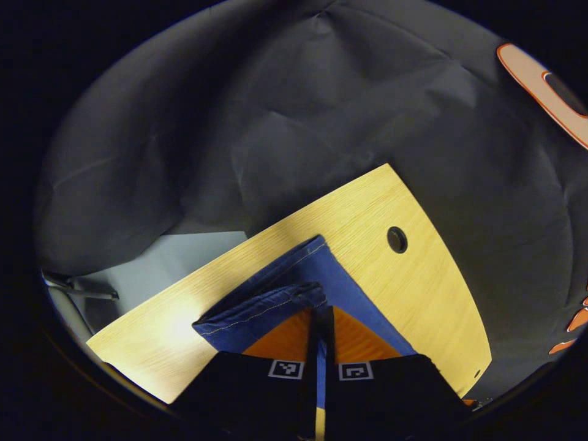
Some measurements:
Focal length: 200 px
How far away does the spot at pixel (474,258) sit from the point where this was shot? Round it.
Depth: 35 cm.
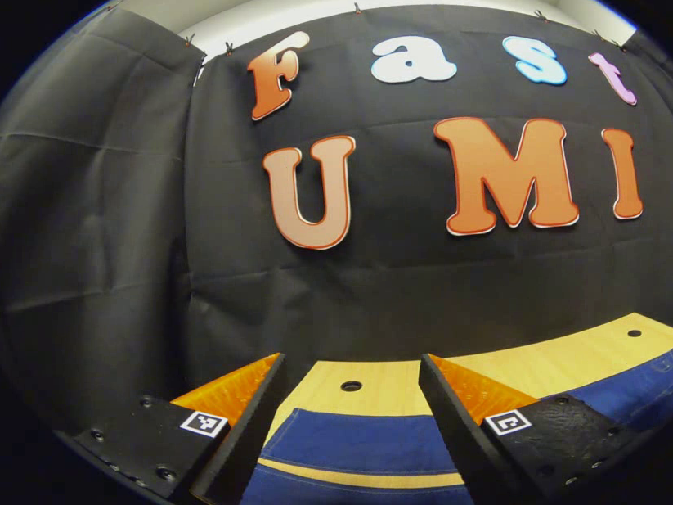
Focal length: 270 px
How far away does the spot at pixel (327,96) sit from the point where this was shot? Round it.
Depth: 66 cm.
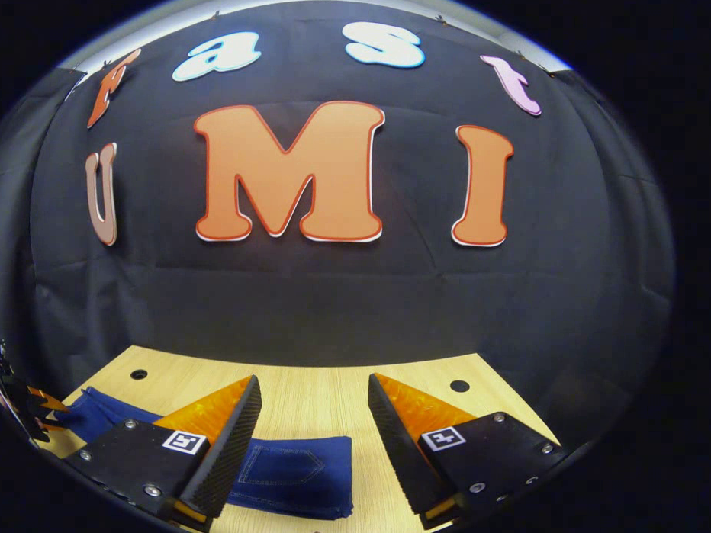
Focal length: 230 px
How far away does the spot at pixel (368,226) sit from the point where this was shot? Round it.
Depth: 40 cm.
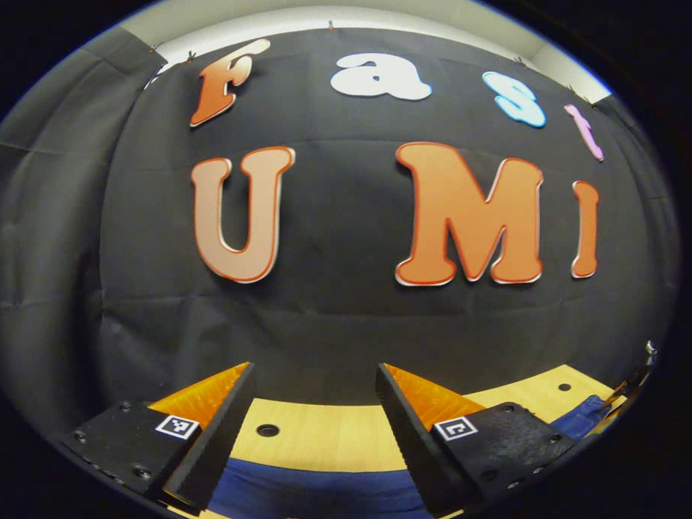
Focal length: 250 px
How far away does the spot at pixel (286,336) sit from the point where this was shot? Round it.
Depth: 56 cm.
